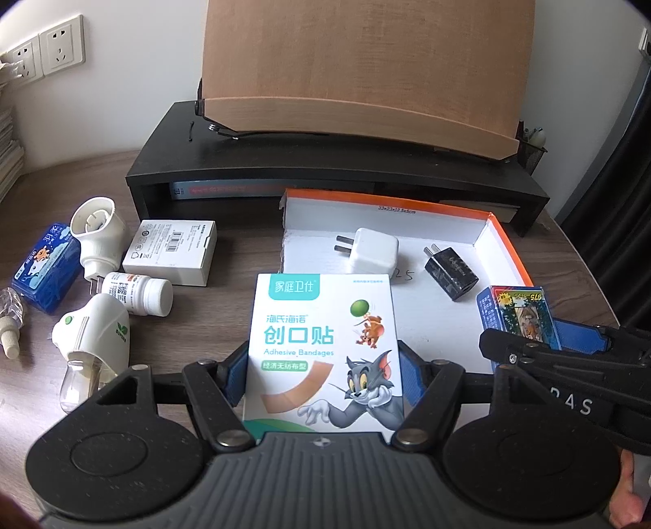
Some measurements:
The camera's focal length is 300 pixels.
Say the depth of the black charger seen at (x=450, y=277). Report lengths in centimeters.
Around 26.3 centimeters.
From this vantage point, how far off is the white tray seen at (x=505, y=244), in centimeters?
Around 27.3 centimeters.
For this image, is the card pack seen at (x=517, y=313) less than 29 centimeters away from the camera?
Yes.
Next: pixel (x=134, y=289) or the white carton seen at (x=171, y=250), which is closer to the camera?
Pixel (x=134, y=289).
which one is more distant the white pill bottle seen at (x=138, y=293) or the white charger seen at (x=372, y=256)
The white charger.
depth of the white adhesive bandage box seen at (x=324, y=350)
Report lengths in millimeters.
Around 128 millimeters.
